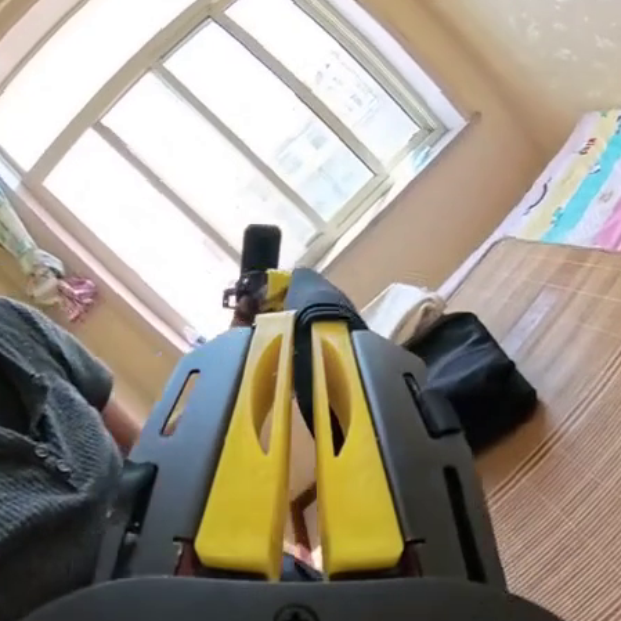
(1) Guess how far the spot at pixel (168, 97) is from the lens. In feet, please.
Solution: The spot at pixel (168, 97) sits about 5.2 feet away.
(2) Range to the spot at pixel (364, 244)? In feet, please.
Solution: Roughly 5.2 feet from the viewpoint.
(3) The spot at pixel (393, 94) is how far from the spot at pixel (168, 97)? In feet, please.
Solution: Close to 3.4 feet.
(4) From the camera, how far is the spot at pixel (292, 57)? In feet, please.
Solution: It's 5.2 feet away.
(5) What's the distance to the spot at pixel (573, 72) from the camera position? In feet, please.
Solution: Close to 3.6 feet.
